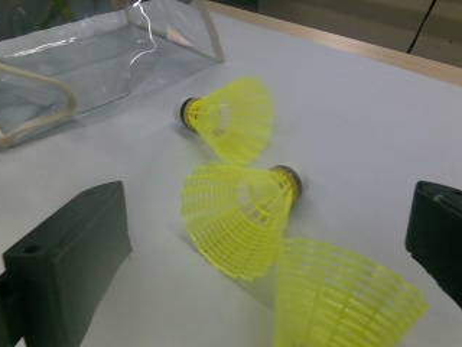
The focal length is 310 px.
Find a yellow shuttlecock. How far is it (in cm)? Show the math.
Position in the image: (347, 305)
Edges: (276, 292), (419, 292)
Apparent span = 419 - 276 = 143 px
Physical span ~ 5.3 cm
Distance from the camera = focal length * physical span / apparent span = 310 * 5.3 / 143 = 11.5 cm
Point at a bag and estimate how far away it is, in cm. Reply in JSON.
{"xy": [41, 60], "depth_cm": 37.9}
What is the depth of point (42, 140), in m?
0.263
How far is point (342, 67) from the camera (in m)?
0.356
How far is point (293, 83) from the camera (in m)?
0.330
